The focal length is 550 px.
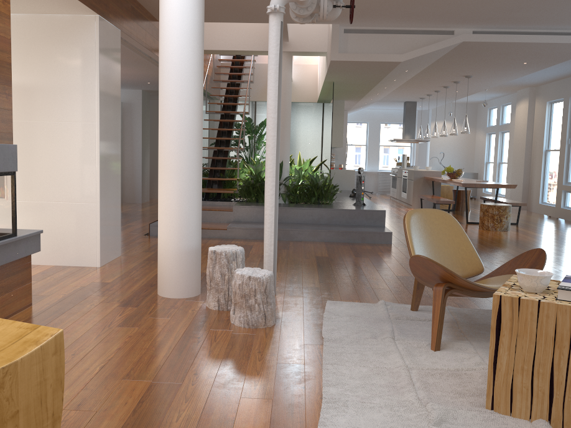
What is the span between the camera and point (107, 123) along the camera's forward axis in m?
5.16

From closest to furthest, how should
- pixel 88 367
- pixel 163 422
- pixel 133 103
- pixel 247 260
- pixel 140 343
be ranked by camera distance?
pixel 163 422 → pixel 88 367 → pixel 140 343 → pixel 247 260 → pixel 133 103

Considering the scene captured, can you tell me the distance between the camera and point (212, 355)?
116 inches

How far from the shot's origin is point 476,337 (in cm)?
338

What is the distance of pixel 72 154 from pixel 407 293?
10.5 ft

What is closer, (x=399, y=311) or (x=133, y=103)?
(x=399, y=311)

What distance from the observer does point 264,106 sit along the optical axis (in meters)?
12.4

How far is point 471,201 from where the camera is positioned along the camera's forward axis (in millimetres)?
14589

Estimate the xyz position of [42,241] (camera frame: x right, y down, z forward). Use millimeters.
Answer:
(-2255, 251, 5070)

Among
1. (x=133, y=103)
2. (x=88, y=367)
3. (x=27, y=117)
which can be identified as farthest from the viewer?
(x=133, y=103)

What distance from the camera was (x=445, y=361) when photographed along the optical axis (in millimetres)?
2972

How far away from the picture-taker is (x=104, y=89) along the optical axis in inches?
198

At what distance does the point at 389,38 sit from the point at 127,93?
248 inches

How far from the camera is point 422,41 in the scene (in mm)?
6938

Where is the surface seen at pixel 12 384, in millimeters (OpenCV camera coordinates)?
(-882, 549, 1764)

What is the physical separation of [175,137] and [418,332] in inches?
83.7

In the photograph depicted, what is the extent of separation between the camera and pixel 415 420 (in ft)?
7.47

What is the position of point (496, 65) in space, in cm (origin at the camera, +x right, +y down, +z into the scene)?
(319, -226, 842)

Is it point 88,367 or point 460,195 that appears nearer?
point 88,367

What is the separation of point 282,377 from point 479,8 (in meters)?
4.93

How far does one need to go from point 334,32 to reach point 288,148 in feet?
6.46

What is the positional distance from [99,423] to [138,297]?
1.95 meters

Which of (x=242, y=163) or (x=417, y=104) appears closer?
(x=242, y=163)
